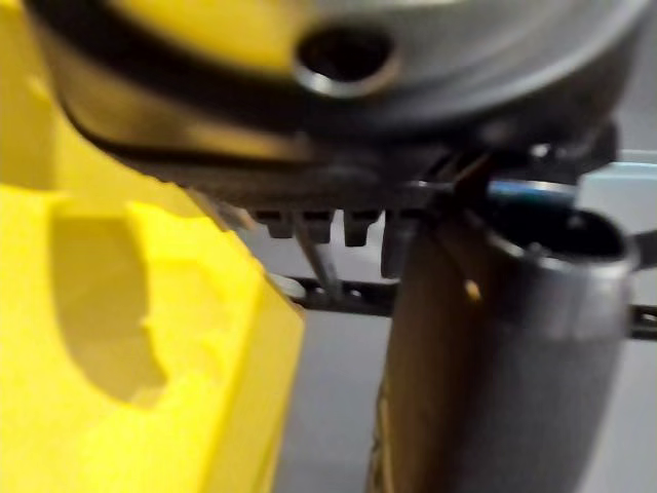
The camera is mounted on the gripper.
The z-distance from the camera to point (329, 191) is 2.5 in.
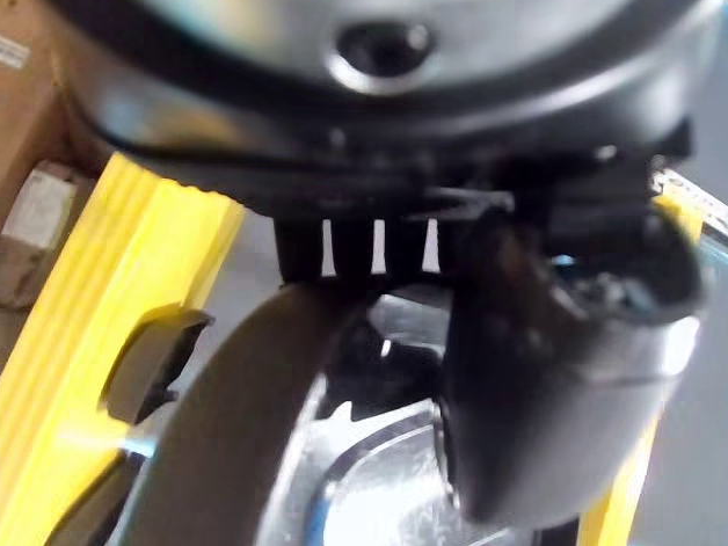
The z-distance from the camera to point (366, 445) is 3.1 in.
